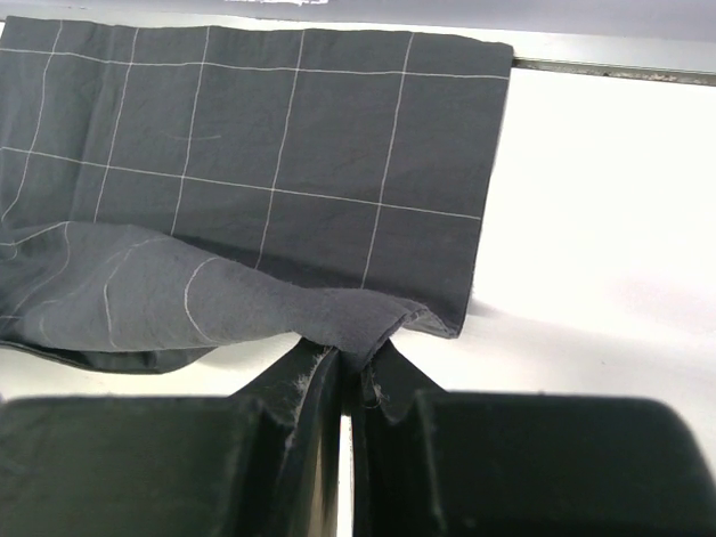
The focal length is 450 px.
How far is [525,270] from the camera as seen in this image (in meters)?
0.291

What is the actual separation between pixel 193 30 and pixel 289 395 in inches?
15.96

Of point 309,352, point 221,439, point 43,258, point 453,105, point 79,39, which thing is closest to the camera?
point 221,439

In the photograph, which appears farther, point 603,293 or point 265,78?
point 265,78

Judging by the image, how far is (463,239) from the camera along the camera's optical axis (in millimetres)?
303

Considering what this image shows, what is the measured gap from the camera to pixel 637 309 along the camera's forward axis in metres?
0.269

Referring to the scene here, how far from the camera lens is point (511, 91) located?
0.302 m

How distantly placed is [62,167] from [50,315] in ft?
0.515

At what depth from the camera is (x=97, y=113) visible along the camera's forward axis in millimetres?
410

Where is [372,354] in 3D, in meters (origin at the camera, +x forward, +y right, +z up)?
(0.099, 0.003, -0.019)

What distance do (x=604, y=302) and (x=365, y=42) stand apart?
0.250 meters

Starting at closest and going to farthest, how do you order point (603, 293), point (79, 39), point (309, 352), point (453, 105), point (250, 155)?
1. point (309, 352)
2. point (603, 293)
3. point (453, 105)
4. point (250, 155)
5. point (79, 39)

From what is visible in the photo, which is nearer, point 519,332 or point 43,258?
point 519,332

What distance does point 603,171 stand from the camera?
281 mm

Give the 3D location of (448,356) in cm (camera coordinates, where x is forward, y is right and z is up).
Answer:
(30.1, 6.1, -5.9)

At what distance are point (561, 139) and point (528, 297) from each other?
105 millimetres

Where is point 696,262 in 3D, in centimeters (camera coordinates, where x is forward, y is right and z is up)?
(26.2, 19.9, 0.3)

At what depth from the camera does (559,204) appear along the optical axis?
287mm

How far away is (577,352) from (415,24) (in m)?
0.264

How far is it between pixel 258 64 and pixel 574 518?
39.3 cm

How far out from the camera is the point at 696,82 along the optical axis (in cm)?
27.3

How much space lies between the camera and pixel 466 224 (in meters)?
0.303

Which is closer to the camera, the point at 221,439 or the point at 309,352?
the point at 221,439
